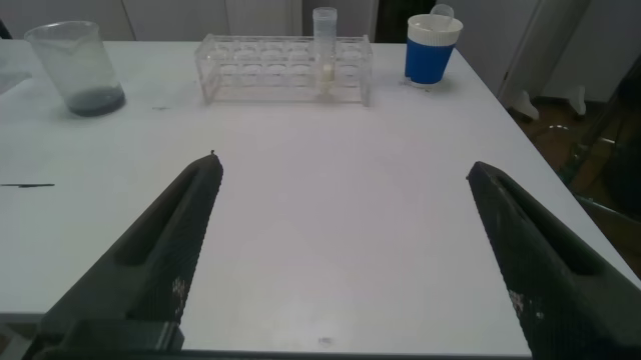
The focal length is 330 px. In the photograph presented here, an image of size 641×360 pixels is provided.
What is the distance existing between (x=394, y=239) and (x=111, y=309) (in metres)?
0.261

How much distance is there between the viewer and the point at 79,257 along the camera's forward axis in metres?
0.284

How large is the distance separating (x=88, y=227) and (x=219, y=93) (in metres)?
0.258

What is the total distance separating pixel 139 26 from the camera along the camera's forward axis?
51.37 inches

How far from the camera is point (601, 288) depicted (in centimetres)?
7.1

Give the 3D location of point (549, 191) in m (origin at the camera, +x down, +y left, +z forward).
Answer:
(0.009, -0.248, 0.346)

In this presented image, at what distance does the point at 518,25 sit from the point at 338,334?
5.280 ft

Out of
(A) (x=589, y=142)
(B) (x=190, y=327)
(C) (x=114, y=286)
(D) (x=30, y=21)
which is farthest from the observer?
(D) (x=30, y=21)

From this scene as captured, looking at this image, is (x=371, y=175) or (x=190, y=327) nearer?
(x=190, y=327)

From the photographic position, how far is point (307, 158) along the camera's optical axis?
0.383 m

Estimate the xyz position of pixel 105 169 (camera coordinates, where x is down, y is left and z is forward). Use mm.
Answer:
(-16, 243, 369)

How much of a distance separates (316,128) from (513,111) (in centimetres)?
169.3

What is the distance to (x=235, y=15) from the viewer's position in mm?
1247

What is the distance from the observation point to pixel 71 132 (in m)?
0.421

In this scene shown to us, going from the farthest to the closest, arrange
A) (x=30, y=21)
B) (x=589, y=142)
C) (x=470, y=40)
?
(x=470, y=40) > (x=30, y=21) > (x=589, y=142)

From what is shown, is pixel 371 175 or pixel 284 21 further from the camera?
pixel 284 21

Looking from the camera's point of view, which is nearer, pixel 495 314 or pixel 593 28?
pixel 495 314

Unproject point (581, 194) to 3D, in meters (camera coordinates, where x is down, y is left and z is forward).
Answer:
(0.046, -1.093, 1.334)

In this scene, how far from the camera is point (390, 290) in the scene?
0.263 m

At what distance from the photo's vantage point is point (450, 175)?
0.362 metres

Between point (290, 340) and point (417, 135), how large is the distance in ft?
0.961

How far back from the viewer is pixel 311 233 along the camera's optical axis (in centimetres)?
30.5

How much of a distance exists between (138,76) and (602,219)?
1.581 meters
